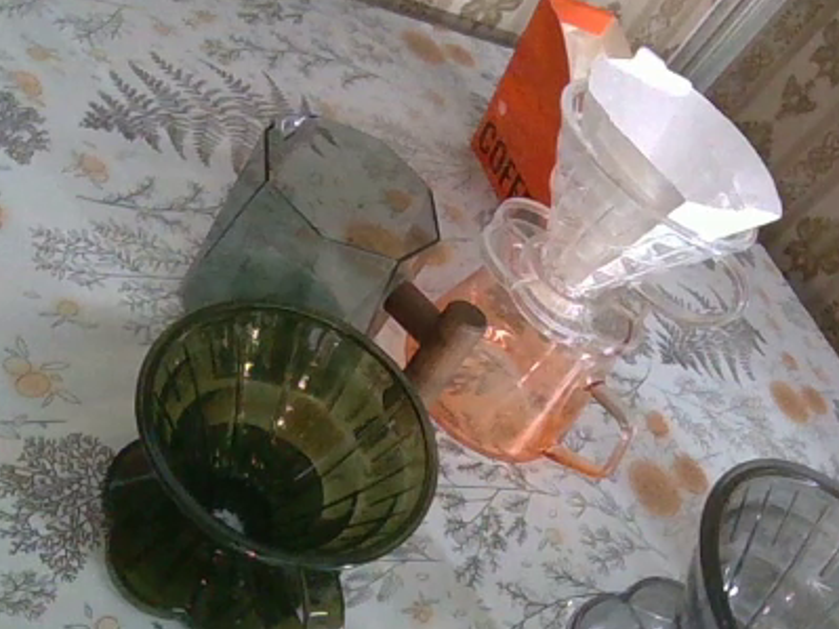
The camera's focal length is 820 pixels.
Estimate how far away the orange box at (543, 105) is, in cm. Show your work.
Real span ≈ 13.6 cm
Endpoints: (497, 194), (594, 10)
Span in the image = sqrt((594 - 497)^2 + (194 - 10)^2) = 208 px
Depth = focal length * real span / span in the image = 820 * 13.6 / 208 = 53.6 cm
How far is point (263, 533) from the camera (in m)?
0.32
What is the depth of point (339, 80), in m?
0.57
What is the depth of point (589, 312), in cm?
39.4
